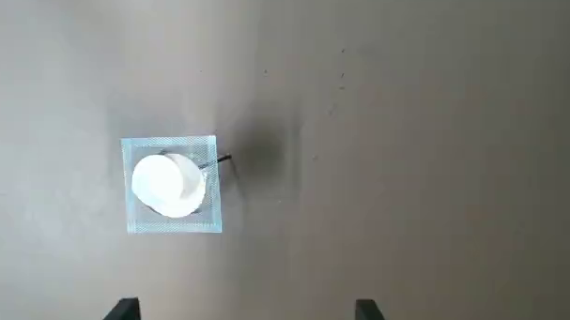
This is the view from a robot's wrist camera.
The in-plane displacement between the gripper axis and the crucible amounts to 12 cm left and 1 cm up.
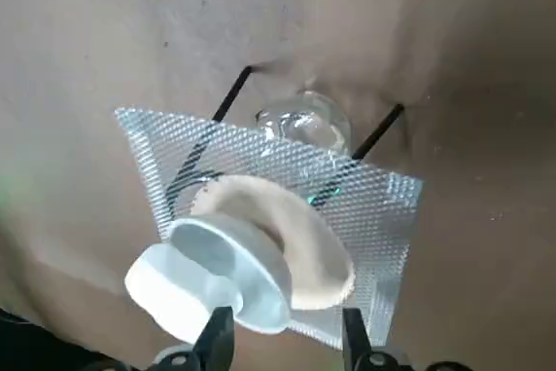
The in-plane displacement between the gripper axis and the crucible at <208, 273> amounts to 3 cm left and 2 cm up.
